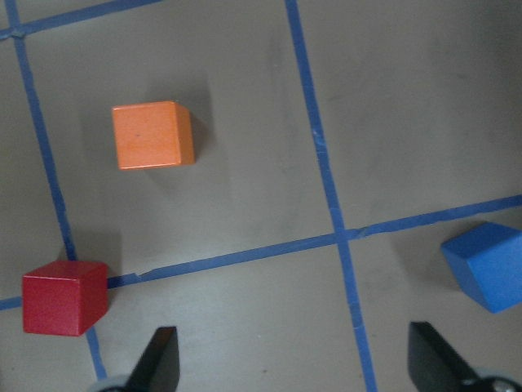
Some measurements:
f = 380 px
1. How far is the fingertip position from the blue block at column 483, row 256?
A) 76.9 centimeters
B) 39.1 centimeters
C) 151.1 centimeters
D) 19.9 centimeters
D) 19.9 centimeters
2. The gripper needs to line up with the red block at column 64, row 293; what side-to-side move does that take?
A) right 17.2 centimeters
B) left 17.2 centimeters
B) left 17.2 centimeters
